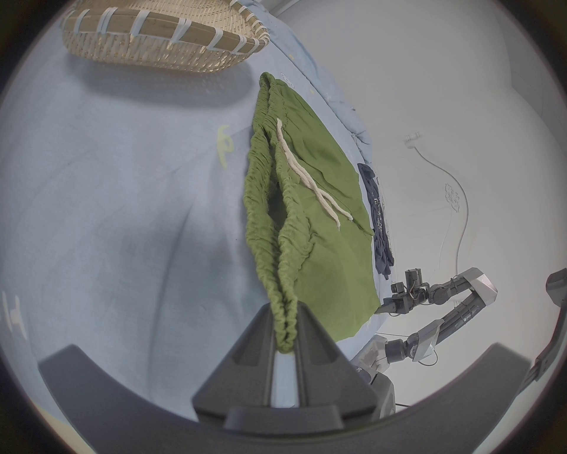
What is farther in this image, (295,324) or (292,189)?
(292,189)

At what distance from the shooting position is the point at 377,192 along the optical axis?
0.869 m

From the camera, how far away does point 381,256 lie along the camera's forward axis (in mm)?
624

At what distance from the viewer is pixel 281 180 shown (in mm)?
144

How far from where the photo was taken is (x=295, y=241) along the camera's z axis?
128 mm

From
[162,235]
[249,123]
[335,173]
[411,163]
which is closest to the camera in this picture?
[162,235]

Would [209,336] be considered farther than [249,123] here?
No

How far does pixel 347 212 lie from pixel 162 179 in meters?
0.286

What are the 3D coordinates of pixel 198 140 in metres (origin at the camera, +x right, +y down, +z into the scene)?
(-0.084, -0.085, 0.125)

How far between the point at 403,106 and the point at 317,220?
2.034m

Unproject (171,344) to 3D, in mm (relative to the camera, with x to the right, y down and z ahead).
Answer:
(-83, 86, 79)

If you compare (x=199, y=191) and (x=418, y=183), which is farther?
(x=418, y=183)

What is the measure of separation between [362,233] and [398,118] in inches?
67.82

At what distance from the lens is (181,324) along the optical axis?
0.292ft

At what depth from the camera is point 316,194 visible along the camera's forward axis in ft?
0.706

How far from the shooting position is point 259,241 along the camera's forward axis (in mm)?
115

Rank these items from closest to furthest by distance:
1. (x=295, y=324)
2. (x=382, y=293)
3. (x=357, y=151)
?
(x=295, y=324) < (x=382, y=293) < (x=357, y=151)

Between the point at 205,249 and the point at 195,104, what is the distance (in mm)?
157

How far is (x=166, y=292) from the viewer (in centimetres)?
8.8

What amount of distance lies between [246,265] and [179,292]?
6.6 cm

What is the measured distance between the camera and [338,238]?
224mm

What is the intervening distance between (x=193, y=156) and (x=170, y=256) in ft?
0.295

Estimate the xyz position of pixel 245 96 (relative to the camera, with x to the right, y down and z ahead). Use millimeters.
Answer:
(-59, -198, 184)
